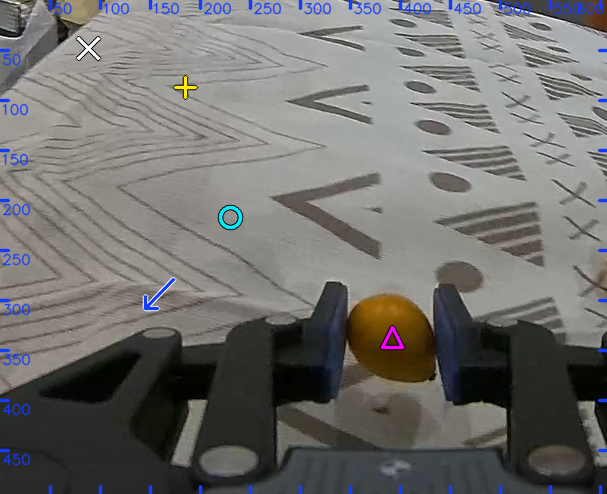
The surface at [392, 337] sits 13 centimetres from the camera.
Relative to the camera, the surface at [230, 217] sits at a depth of 22 centimetres.
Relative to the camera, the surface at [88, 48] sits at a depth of 30 centimetres.
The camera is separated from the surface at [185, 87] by 28 centimetres.
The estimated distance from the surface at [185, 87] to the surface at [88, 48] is 8 centimetres.
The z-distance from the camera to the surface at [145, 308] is 18 centimetres.
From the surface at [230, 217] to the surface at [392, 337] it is 10 centimetres.
